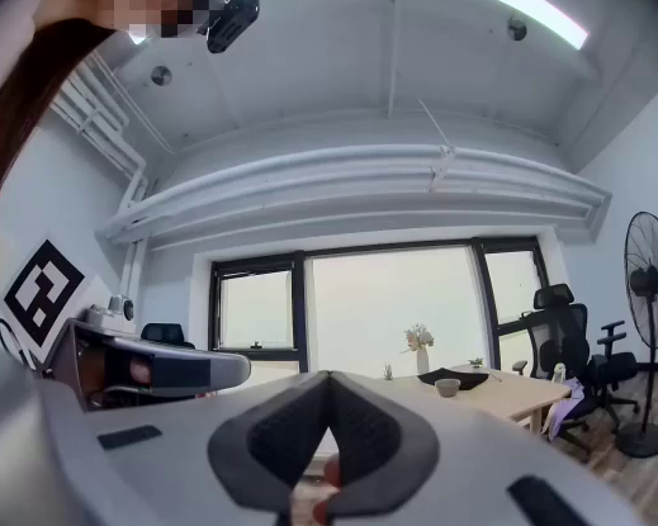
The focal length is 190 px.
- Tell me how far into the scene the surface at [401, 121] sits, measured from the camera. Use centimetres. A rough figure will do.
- 173 cm
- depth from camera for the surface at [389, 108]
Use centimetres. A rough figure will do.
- 169 cm
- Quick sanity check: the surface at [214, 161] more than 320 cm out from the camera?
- no
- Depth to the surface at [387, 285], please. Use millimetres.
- 1659 mm
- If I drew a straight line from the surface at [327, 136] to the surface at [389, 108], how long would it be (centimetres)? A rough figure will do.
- 76 cm
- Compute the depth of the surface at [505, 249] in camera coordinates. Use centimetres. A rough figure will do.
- 156 cm
